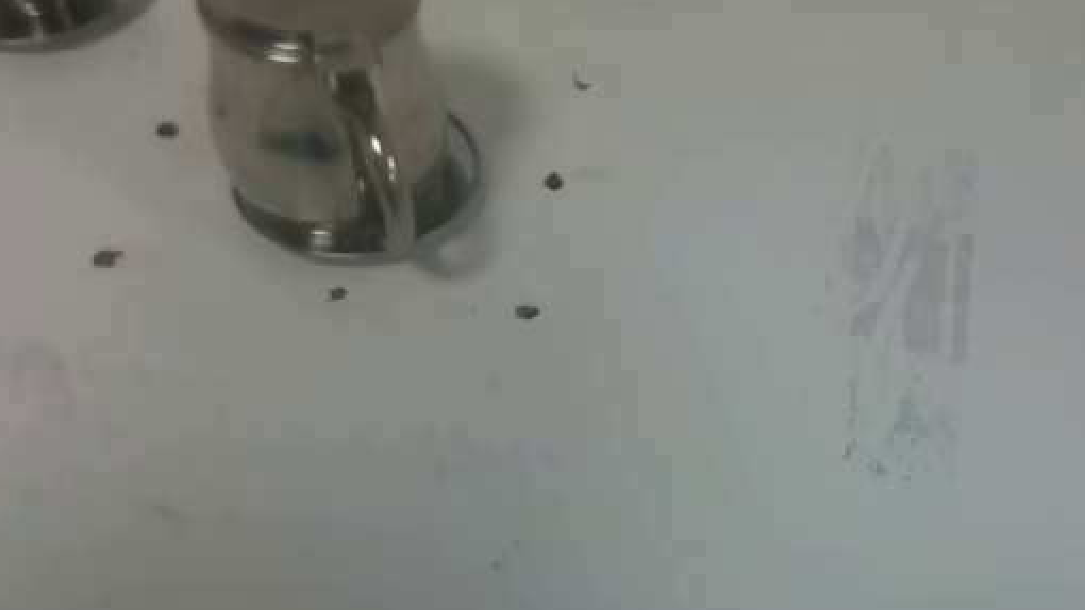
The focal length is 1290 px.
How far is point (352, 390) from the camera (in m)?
0.453
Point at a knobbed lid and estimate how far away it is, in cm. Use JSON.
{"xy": [279, 9], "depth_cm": 42.0}
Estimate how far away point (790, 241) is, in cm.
49.7
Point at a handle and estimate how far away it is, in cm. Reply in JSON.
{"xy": [384, 183], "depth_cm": 43.5}
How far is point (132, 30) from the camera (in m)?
0.560
